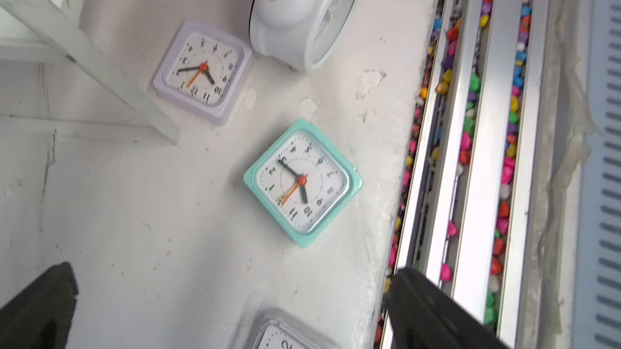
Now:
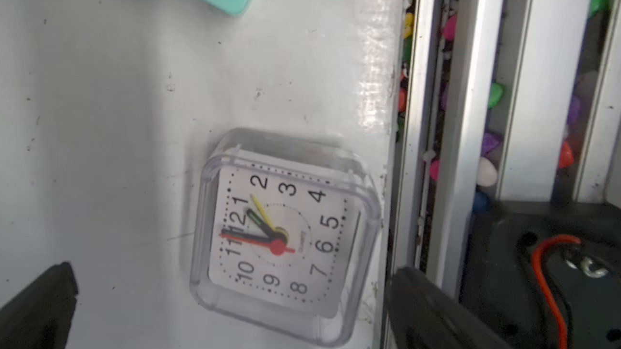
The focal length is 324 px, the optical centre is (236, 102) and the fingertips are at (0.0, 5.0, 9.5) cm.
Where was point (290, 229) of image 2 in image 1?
out of view
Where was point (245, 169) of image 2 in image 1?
[282, 333]
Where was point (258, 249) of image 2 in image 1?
out of view
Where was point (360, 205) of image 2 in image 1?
out of view
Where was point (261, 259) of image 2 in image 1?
out of view
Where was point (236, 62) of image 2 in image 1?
[288, 268]
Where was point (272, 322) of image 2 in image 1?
out of view
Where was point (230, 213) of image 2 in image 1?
out of view
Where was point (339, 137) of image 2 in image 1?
[336, 340]
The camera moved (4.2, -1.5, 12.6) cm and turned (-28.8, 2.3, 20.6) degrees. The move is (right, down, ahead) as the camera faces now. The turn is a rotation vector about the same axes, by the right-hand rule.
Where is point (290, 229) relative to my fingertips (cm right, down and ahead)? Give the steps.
Match in image 1: out of view, so can't triangulate
Estimated depth ≈ 12.3 cm
Right of the camera ≈ 2.0 cm
Down from the camera ≈ 4.5 cm
Offset = (right, down, depth) - fingertips = (2.0, 4.5, 12.3) - (0.0, 5.0, 9.5) = (2.0, -0.5, 2.8) cm
Would the fingertips close on that exact spot? no
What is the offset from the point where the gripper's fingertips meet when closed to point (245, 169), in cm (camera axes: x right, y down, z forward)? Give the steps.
Match in image 1: (282, 333)
Lens distortion: small, but non-square pixels can throw off triangulation
Estimated depth ≈ 12.0 cm
Right of the camera ≈ 0.3 cm
Down from the camera ≈ 2.3 cm
Offset = (right, down, depth) - fingertips = (0.3, 2.3, 12.0) - (0.0, 5.0, 9.5) = (0.3, -2.7, 2.5) cm
Would the fingertips close on that exact spot? no
